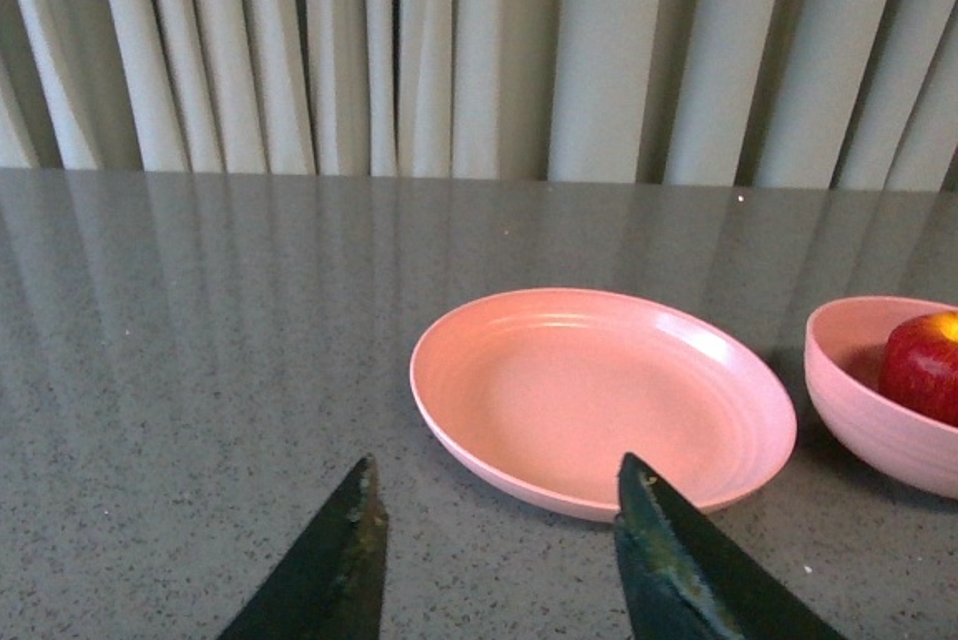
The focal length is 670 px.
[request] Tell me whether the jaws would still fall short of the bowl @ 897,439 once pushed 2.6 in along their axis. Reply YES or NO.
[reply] YES
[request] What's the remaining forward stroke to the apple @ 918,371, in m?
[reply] 0.184 m.
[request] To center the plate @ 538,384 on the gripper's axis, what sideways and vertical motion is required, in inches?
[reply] Move the gripper 2.2 in to the right and 5.9 in down.
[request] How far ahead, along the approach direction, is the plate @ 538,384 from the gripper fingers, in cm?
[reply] 23.4 cm or so.
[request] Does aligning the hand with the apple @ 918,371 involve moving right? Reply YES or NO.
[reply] YES
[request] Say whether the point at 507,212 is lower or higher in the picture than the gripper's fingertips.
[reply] In the picture, the point at 507,212 appears higher than the gripper's fingertips.
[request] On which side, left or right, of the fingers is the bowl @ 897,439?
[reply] For the bowl @ 897,439, it's right.
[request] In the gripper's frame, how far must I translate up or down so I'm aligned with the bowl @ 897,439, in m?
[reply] The up/down offset of the bowl @ 897,439 from the tool axis, in the gripper frame, is 0.115 m down.
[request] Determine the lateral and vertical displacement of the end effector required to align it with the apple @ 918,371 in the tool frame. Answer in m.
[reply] To center the apple @ 918,371 on the tool axis, the gripper moves 0.229 m to the right and 0.109 m down.
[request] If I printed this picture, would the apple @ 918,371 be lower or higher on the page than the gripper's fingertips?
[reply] The apple @ 918,371 is higher in the picture.
